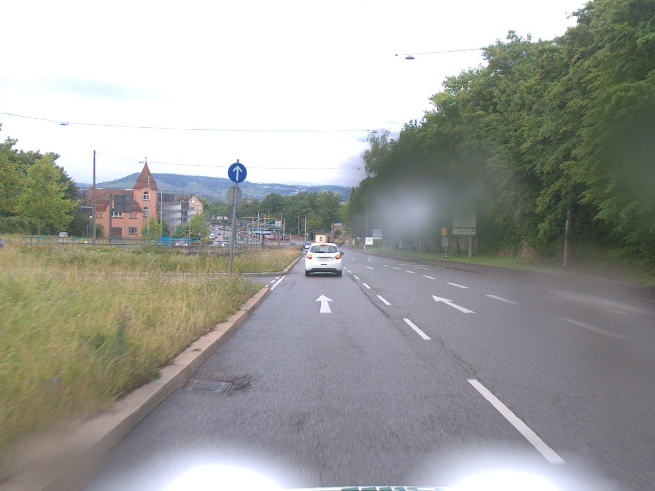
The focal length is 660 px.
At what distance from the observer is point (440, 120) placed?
61.5m

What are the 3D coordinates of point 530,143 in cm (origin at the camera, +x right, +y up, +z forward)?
(1014, 488, 3249)

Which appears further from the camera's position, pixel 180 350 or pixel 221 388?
pixel 180 350

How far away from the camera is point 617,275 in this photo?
25.0 m

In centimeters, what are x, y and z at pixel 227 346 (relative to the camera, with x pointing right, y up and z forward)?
(-145, -140, 969)

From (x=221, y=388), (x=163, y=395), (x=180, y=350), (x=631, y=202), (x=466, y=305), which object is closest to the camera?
(x=163, y=395)

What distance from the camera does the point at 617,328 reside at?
11662 millimetres

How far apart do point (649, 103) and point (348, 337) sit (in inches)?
426

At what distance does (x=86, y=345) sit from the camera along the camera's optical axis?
6305 millimetres

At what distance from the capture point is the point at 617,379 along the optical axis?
7.42 meters

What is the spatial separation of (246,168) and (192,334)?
37.9 feet

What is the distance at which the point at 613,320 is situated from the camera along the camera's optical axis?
12651 mm

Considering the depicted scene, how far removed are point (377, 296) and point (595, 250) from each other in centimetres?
1948

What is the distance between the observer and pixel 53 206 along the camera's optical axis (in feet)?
252

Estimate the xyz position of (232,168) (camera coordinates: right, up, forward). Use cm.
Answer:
(-283, 220, 1994)

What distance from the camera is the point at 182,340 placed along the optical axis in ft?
28.6

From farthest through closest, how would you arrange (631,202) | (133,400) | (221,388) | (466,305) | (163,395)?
1. (631,202)
2. (466,305)
3. (221,388)
4. (163,395)
5. (133,400)

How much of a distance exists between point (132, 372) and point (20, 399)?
1379 millimetres

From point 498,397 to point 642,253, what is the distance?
25.2 meters

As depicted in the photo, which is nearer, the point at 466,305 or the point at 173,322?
the point at 173,322

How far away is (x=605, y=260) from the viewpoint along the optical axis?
31.9m

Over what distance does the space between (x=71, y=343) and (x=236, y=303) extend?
25.0ft

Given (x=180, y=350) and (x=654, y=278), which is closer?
(x=180, y=350)
